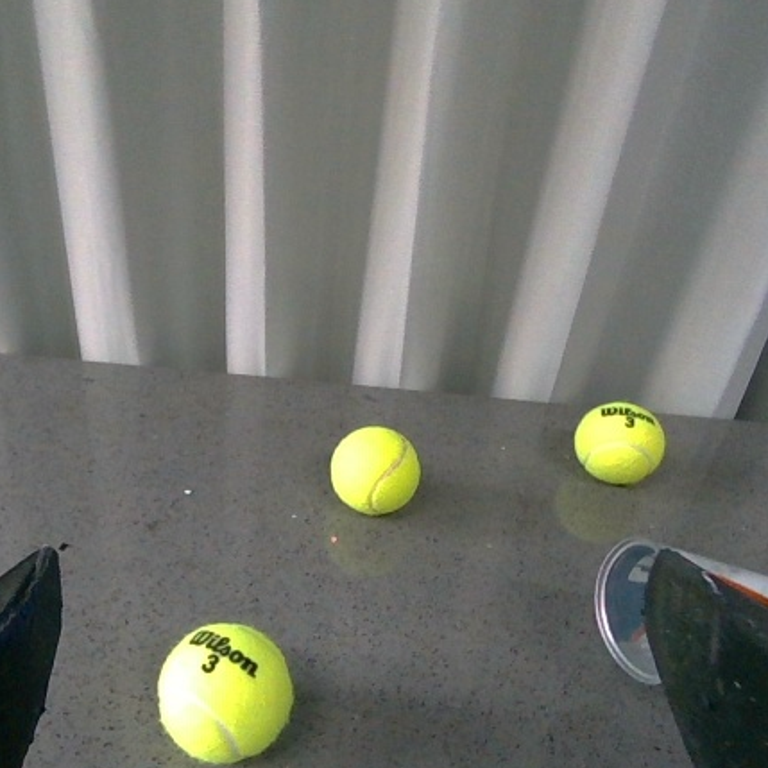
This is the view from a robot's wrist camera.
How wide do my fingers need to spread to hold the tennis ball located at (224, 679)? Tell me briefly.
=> roughly 6.6 centimeters
